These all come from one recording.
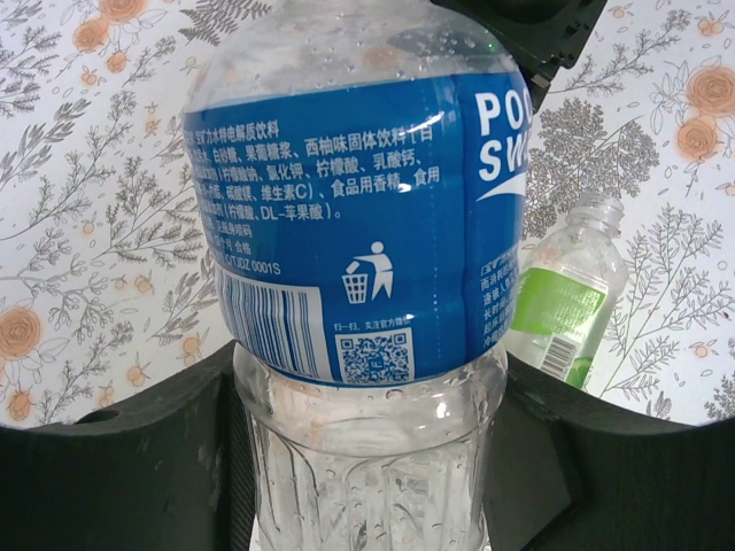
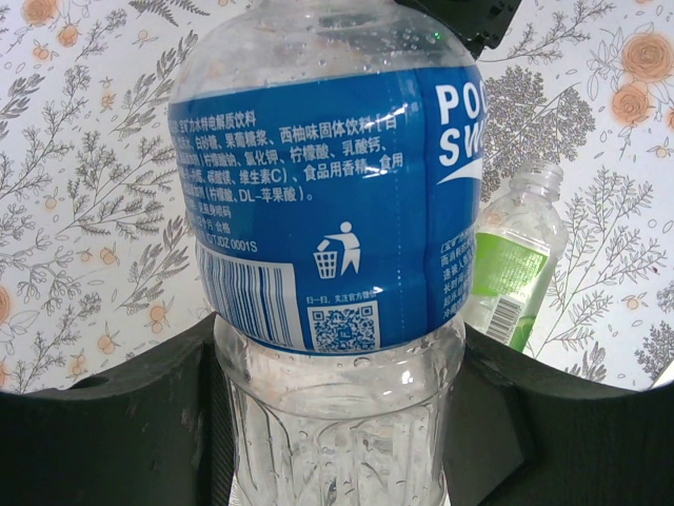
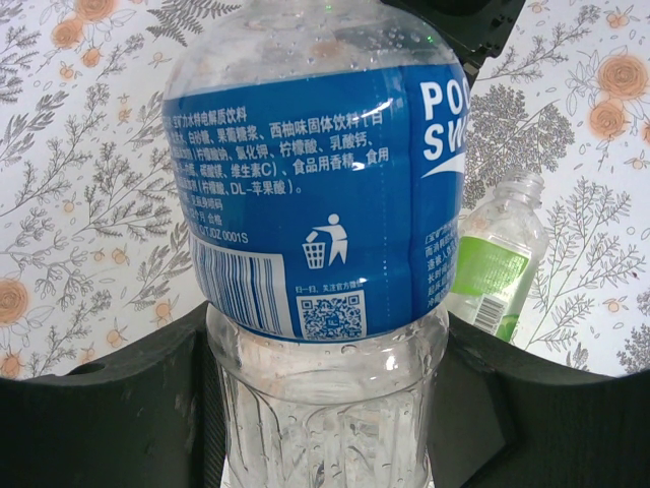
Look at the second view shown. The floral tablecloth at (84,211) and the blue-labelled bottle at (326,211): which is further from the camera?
floral tablecloth
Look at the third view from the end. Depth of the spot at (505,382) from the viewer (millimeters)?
96
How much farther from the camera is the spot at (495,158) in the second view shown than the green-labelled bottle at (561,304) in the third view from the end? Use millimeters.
58
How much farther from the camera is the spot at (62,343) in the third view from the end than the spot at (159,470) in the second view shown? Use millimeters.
271
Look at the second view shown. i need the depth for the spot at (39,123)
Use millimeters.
345
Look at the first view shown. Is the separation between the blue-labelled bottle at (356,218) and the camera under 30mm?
no
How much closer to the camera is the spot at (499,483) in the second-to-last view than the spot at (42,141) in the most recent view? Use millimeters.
294
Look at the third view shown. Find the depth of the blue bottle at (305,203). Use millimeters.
67
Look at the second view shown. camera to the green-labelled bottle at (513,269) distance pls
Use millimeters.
253
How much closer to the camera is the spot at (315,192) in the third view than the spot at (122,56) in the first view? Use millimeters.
313
